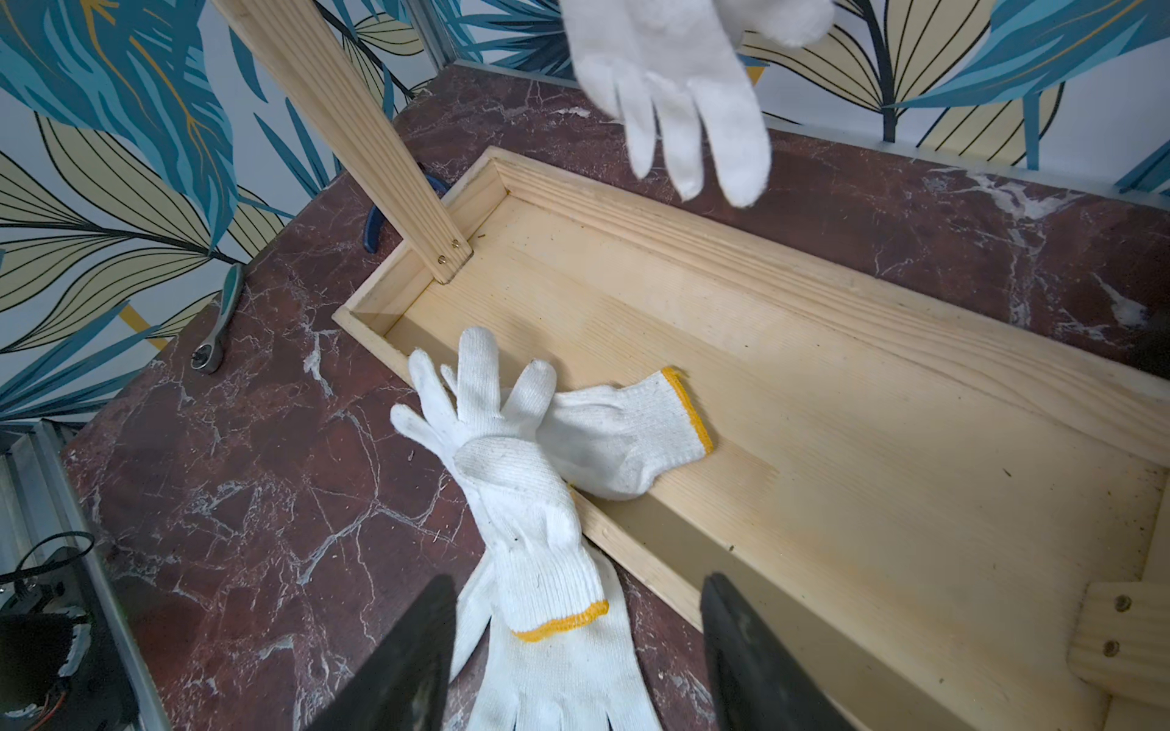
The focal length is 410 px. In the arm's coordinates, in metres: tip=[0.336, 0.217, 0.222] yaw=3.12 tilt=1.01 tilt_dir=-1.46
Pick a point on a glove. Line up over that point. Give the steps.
Glove: pixel (550, 595)
Going straight down, the gripper lands at: (641, 613)
Offset right in the image ≈ -0.056 m
Offset up in the image ≈ 0.009 m
Image right, in the arm's axes = (cos(yaw), sin(yaw)) = (cos(3.12), sin(3.12)) = (-1.000, 0.022)
Image up, in the arm's axes = (-sin(yaw), cos(yaw)) = (-0.022, -1.000)
Move = offset right × image right + offset up × image up = -0.056 × (-1.000, 0.022) + 0.009 × (-0.022, -1.000) = (0.056, -0.010) m
Target = tip + move = (0.336, 0.217) + (0.056, -0.010) = (0.392, 0.207) m
Distance to move = √(0.056² + (-0.010)²) = 0.057 m
Lined up to begin with (within 0.02 m)? 0.057 ≥ 0.02, so no
